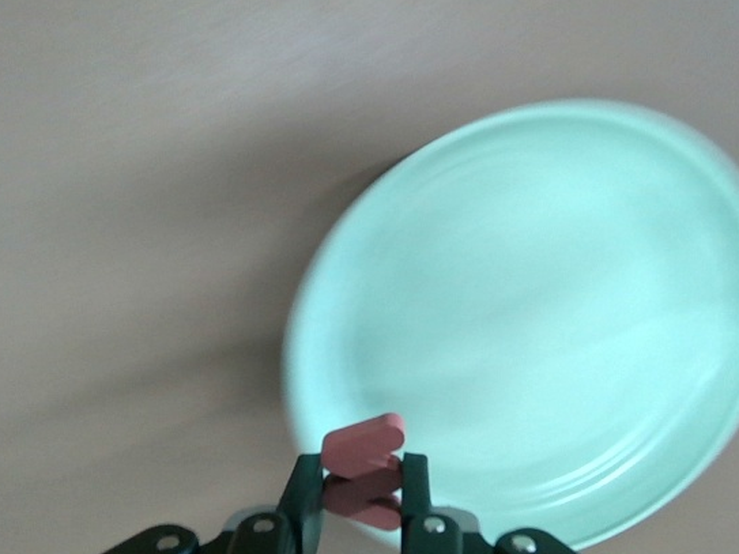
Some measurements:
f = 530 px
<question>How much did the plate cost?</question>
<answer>The photo can't show what the plate cost.</answer>
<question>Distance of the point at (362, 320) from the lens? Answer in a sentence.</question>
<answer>Measured from the camera, the point at (362, 320) is 8.4in away.</answer>
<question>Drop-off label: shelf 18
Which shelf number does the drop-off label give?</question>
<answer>The label gives shelf 18.</answer>
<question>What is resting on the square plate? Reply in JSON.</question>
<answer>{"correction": "the plate is round, not square", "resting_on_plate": null}</answer>
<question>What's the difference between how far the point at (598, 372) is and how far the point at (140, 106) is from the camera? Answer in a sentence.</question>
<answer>Seen from the camera, the point at (598, 372) lies further off than the point at (140, 106) by about 1.5in.</answer>
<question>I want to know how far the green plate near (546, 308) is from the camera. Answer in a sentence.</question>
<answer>The estimated depth of the green plate near (546, 308) from the camera is 8.6in.</answer>
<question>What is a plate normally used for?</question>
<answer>Serving or holding food</answer>
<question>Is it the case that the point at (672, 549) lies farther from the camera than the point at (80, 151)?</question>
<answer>Yes</answer>
